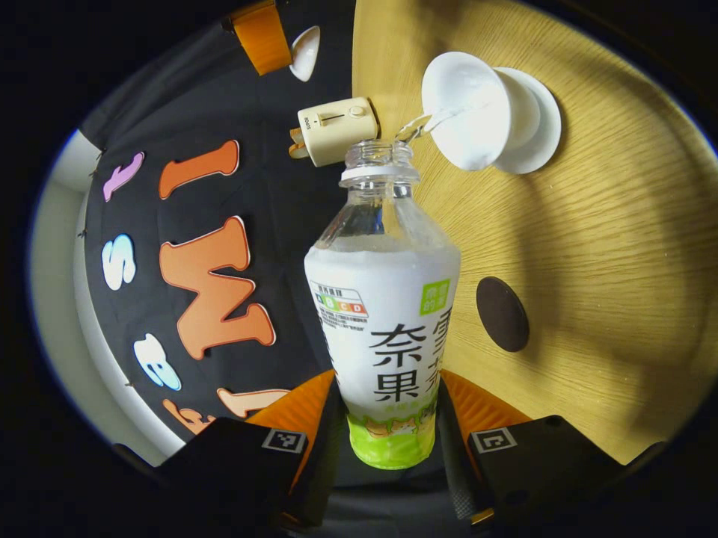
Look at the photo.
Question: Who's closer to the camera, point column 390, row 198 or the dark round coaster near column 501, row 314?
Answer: Point column 390, row 198.

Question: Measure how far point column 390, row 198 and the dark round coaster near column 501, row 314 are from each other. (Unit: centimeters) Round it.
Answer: 22 cm.

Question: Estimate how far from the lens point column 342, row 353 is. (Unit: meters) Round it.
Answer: 0.09 m.

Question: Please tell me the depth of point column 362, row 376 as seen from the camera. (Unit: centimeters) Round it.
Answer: 9 cm.

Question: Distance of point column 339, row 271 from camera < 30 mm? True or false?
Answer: False.

